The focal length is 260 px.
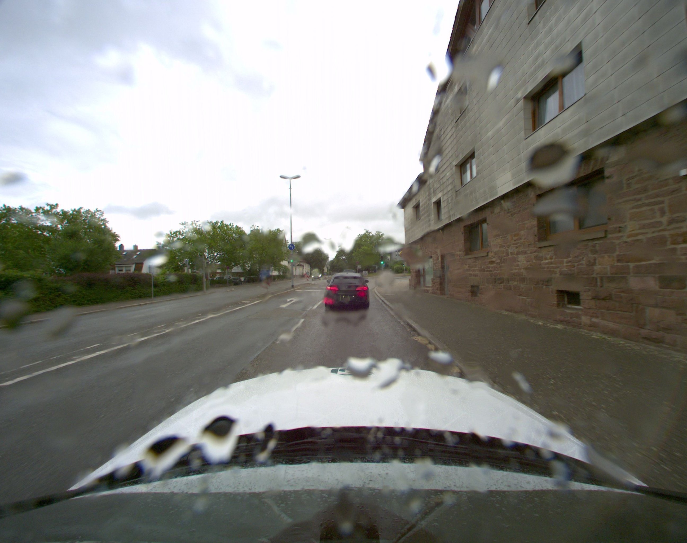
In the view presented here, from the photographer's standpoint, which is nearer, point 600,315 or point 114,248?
point 600,315

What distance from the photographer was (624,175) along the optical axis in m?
4.61

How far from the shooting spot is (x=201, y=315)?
921 centimetres

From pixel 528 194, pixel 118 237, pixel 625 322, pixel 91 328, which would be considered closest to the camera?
pixel 625 322

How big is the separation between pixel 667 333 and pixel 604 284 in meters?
1.15

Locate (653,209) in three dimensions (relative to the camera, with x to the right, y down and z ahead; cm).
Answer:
(495, -96, 417)

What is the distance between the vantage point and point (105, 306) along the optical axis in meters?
14.4

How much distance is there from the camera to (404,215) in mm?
18840

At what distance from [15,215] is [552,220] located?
64.2 meters

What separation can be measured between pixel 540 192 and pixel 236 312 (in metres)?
10.3

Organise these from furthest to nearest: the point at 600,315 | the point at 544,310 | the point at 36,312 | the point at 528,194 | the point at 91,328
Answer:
the point at 36,312 > the point at 91,328 > the point at 528,194 > the point at 544,310 > the point at 600,315

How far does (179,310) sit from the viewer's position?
11.0m

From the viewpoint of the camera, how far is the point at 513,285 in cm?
743

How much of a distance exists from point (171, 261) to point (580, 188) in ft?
161

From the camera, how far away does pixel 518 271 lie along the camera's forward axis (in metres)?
7.42

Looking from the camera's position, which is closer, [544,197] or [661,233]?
[661,233]

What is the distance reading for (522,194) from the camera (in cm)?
715

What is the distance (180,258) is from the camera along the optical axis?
1664 inches

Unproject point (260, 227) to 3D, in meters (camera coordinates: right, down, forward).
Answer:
(-16.29, -7.81, 47.78)

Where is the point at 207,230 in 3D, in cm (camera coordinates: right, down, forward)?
(-2537, -697, 4615)

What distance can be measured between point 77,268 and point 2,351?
34207 millimetres

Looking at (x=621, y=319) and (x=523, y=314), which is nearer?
(x=621, y=319)

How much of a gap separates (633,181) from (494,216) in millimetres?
3998
